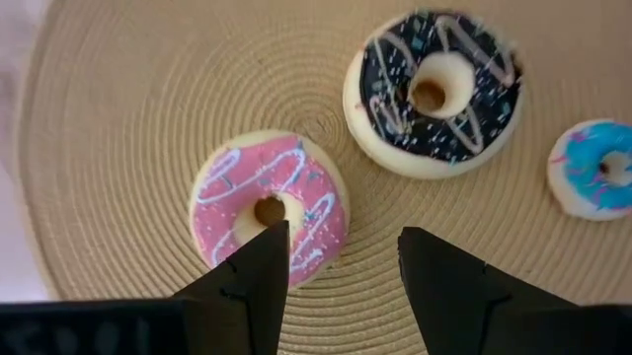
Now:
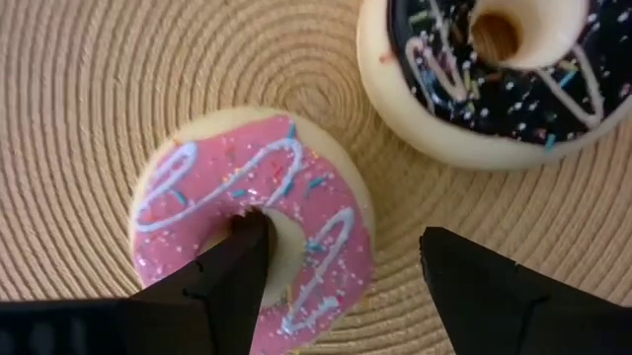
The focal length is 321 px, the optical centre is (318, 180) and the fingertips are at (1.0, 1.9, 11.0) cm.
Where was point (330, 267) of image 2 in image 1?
[318, 229]
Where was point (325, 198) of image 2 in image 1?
[317, 186]
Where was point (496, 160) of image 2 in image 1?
[420, 171]
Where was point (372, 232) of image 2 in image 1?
[346, 211]
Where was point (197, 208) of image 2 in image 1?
[237, 190]
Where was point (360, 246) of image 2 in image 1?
[338, 217]
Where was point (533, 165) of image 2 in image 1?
[446, 175]
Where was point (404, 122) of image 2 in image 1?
[368, 145]
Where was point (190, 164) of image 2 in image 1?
[235, 161]
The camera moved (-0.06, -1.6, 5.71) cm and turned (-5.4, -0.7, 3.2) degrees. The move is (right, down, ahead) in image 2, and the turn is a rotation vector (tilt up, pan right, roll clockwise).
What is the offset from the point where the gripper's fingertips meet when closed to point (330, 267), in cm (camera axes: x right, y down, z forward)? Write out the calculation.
Match in image 1: (318, 229)
Lens distortion: small
Corrected for the turn = (318, 229) rotated by (5.4, 0.7, -3.2) degrees = (324, 198)
Shift in y = 198 - 267 = -69 px
Pixels from centre = 198 - 180 = 18 px
Depth = (focal length · move down - pixels from centre · move ahead) / shift = (321 · (-1.6) - 18 · 5.71) / (-69) = (-513.6 - 102.78) / (-69) = -616.38 / (-69) = 8.9 cm
Right of the camera = (x - centre x) · depth / focal length = (330 - 318) · 8.9 / 321 = 0.3 cm
Down from the camera = (y - centre y) · depth / focal length = (267 - 180) · 8.9 / 321 = 2.4 cm
Offset = (right, down, depth) - fingertips = (0.3, 2.4, 8.9) - (1.0, 1.9, 11.0) = (-0.7, 0.5, -2.1) cm
Between the fingers? yes
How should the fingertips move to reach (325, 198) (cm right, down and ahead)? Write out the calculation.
Match in image 1: (317, 186)
Lens distortion: small
Corrected for the turn = (317, 186) rotated by (5.4, 0.7, -3.2) degrees = (320, 156)
Shift in y = 156 - 198 = -42 px
Pixels from centre = 156 - 180 = -24 px
Depth = (focal length · move down - pixels from centre · move ahead) / shift = (321 · (-1.6) - (-24) · 5.71) / (-42) = (-513.6 - (-137.04)) / (-42) = -376.56 / (-42) = 9.0 cm
Right of the camera = (x - centre x) · depth / focal length = (325 - 318) · 9.0 / 321 = 0.2 cm
Down from the camera = (y - centre y) · depth / focal length = (198 - 180) · 9.0 / 321 = 0.5 cm
Offset = (right, down, depth) - fingertips = (0.2, 0.5, 9.0) - (1.0, 1.9, 11.0) = (-0.8, -1.4, -2.0) cm
Between the fingers? no
